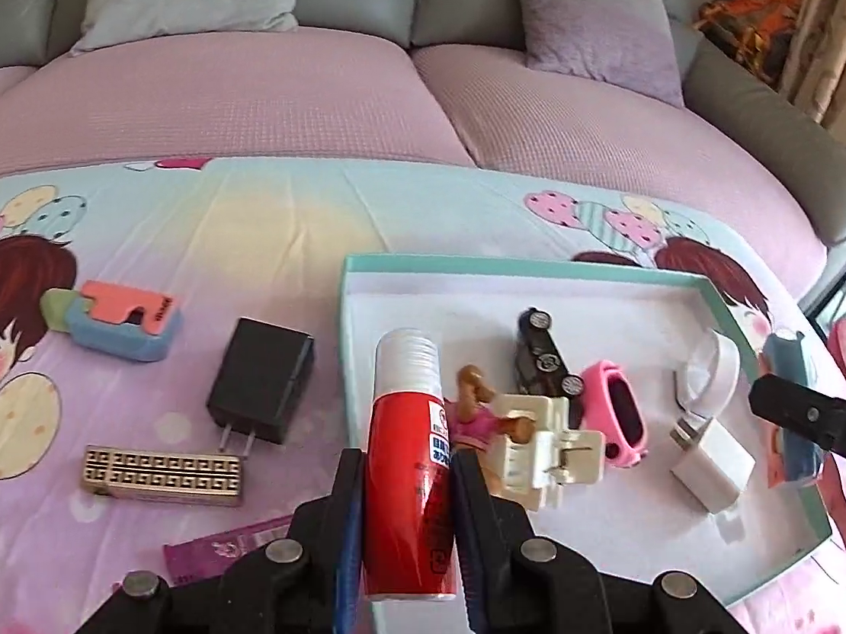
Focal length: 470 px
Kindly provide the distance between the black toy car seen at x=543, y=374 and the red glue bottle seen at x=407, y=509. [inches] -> 6.1
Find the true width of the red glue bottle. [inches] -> 0.8
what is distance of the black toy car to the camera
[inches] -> 9.3
